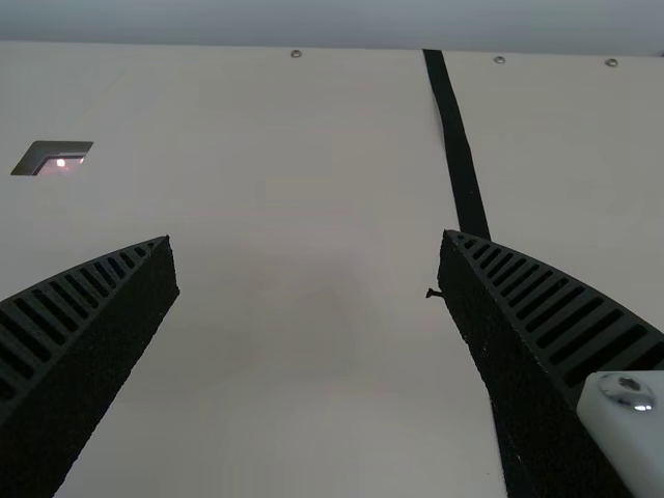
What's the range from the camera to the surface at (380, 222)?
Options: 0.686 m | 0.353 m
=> 0.353 m
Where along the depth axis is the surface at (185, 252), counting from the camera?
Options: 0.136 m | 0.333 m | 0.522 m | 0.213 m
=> 0.333 m
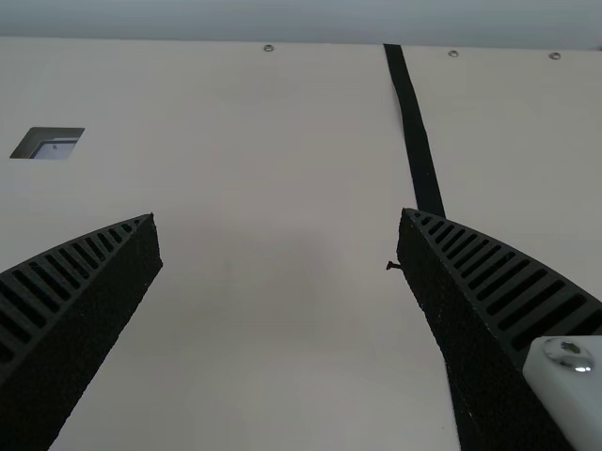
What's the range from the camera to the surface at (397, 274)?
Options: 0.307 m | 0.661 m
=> 0.307 m
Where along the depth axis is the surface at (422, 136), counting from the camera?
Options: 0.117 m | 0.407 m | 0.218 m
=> 0.407 m
